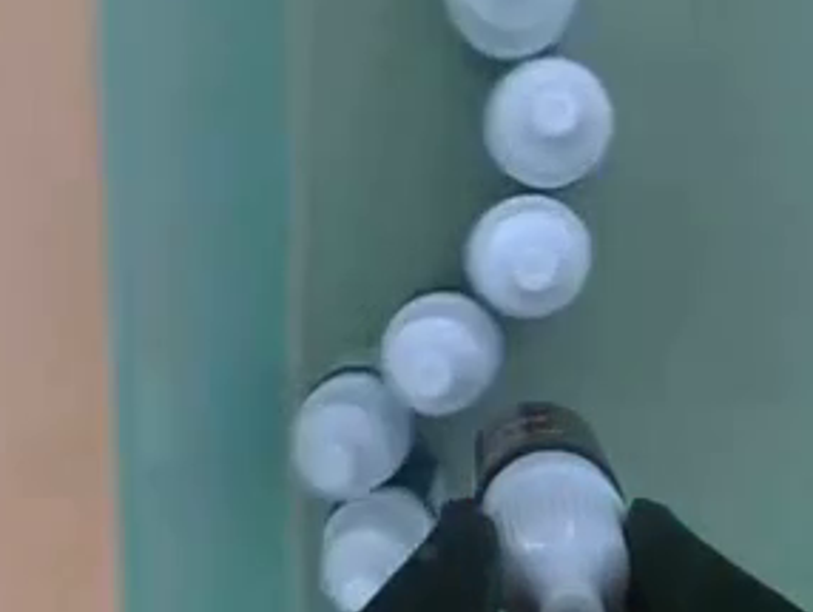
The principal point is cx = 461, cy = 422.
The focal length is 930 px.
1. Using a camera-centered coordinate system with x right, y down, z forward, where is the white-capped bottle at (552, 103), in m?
(0.013, -0.041, 0.121)
